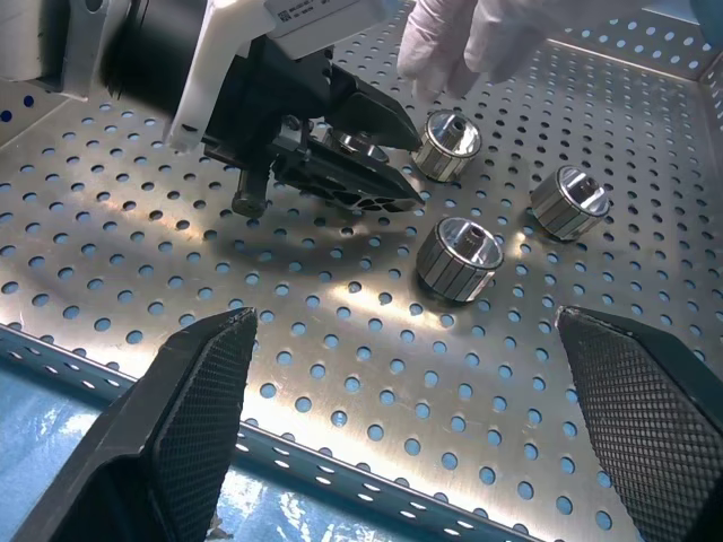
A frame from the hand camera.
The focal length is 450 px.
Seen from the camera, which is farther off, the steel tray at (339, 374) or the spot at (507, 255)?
the spot at (507, 255)
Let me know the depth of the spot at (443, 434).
202 millimetres
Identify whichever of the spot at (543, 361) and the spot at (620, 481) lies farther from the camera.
the spot at (543, 361)
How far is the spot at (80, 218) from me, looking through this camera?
244 millimetres
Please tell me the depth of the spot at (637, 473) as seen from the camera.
74 millimetres
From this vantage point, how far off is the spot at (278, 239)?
253 millimetres
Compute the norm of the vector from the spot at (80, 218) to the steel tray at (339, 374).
167 millimetres
